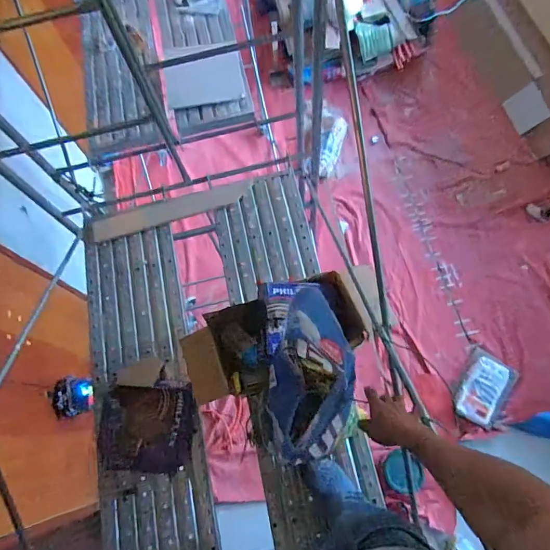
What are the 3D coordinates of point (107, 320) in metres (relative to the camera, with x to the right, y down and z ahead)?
(-0.664, 0.180, 1.587)

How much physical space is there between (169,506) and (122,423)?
12.24 inches

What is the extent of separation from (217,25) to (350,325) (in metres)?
2.005

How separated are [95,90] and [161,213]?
0.929 metres

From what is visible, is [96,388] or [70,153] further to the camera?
[70,153]

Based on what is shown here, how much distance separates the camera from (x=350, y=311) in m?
1.360

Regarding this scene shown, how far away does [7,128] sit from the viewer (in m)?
1.773

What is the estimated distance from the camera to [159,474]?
53.30 inches

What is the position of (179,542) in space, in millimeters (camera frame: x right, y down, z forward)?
(-305, 857, 1282)

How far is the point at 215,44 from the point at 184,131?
0.564 m

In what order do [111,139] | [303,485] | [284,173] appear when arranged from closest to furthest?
[303,485], [284,173], [111,139]

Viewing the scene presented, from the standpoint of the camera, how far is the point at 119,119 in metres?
2.022

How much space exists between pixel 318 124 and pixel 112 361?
1.226 metres

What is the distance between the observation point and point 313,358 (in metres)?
1.186

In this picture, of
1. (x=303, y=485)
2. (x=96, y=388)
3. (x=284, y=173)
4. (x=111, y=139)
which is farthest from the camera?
(x=111, y=139)

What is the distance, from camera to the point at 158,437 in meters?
1.384

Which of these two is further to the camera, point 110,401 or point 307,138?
point 307,138

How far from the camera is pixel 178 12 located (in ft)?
7.977

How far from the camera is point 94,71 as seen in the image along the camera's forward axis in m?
2.243

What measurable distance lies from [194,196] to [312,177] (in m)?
0.610

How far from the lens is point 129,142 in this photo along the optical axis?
2014 mm

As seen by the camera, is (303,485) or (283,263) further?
(283,263)

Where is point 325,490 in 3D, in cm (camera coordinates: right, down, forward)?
(15.7, 67.4, 125.4)
